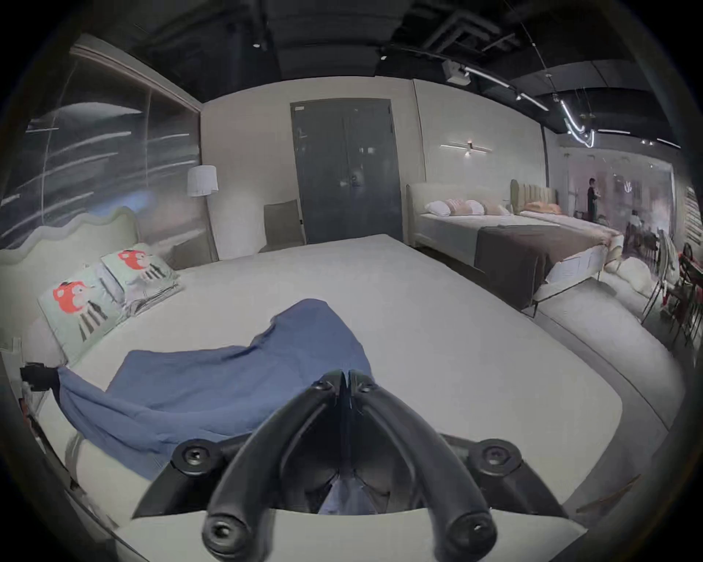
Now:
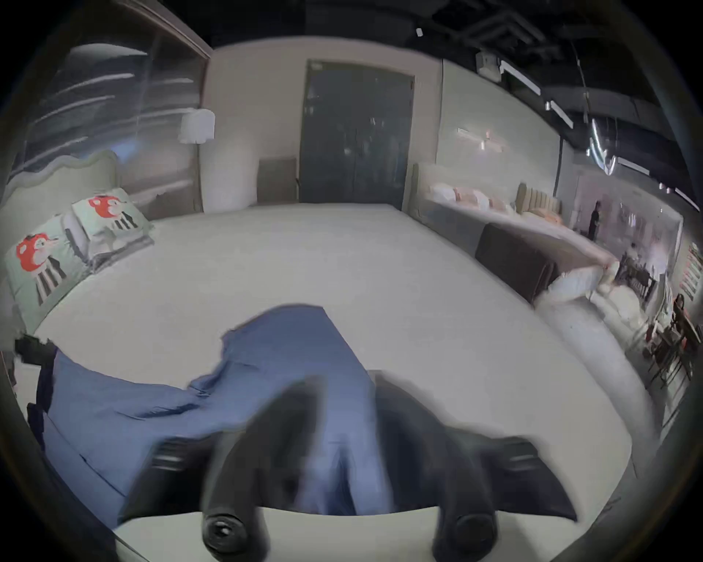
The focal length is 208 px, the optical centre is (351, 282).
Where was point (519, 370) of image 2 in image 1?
[474, 344]
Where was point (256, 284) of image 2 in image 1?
[276, 309]
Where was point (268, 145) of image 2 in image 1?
[270, 190]
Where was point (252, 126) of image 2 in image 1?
[252, 174]
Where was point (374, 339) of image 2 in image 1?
[358, 333]
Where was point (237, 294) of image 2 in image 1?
[264, 317]
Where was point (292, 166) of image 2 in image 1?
[294, 208]
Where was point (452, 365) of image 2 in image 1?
[413, 344]
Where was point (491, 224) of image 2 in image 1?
[483, 229]
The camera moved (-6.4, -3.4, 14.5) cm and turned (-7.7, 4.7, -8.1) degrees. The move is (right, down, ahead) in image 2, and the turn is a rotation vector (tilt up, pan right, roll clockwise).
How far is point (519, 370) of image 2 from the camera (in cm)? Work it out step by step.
Same point in image 1: (474, 344)
Lens distortion: too large to triangulate
Depth ≈ 22.8 cm
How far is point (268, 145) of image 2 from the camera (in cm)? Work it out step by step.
Same point in image 1: (270, 190)
Lens distortion: too large to triangulate
Depth ≈ 207.2 cm
